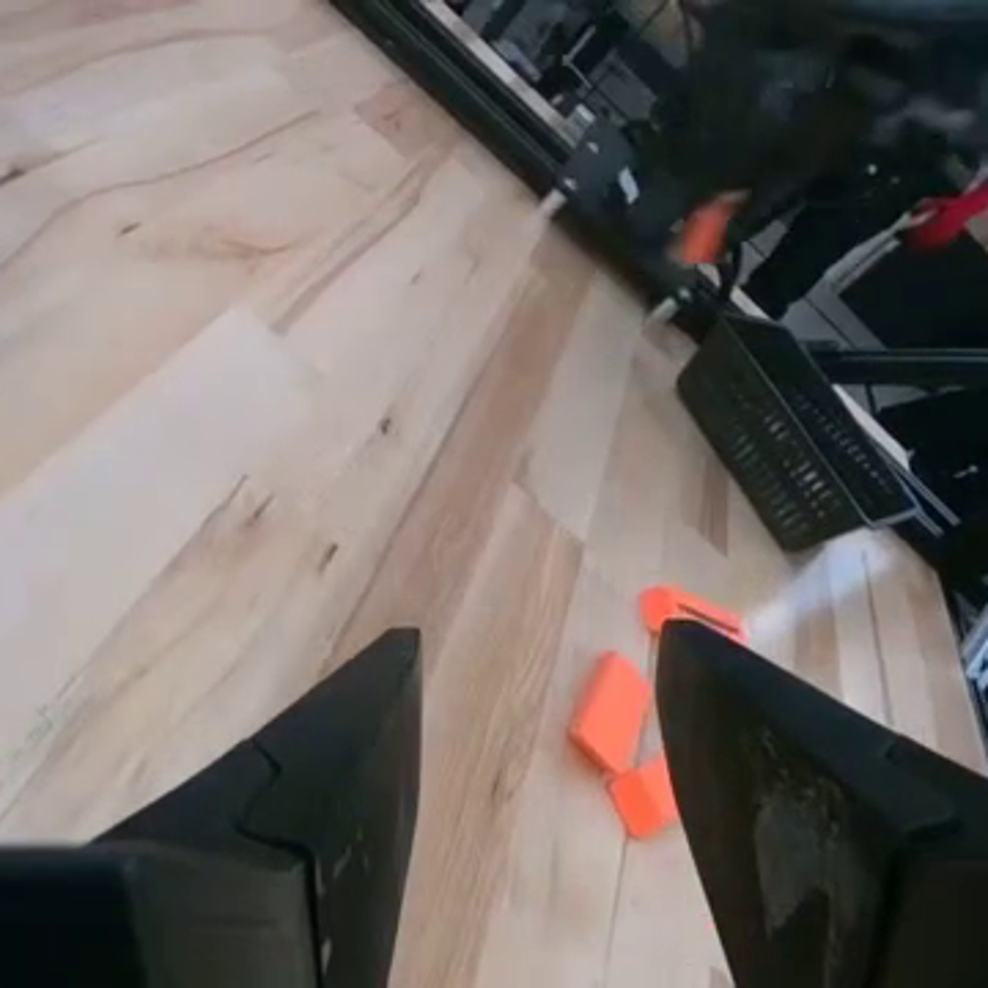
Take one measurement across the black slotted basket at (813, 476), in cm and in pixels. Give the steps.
True span ≈ 14.1 cm
Edge pixels: (715, 330), (852, 529)
Apparent span = √((852 - 715)² + (529 - 330)²) = 242 px
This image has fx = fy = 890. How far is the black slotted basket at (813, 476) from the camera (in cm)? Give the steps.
Depth = focal length × true span / apparent span = 890 × 14.1 / 242 = 51.9 cm
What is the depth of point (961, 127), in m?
0.295
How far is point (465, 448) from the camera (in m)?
0.379
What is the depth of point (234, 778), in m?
0.067
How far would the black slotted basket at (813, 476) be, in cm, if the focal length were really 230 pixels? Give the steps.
Depth = focal length × true span / apparent span = 230 × 14.1 / 242 = 13.4 cm
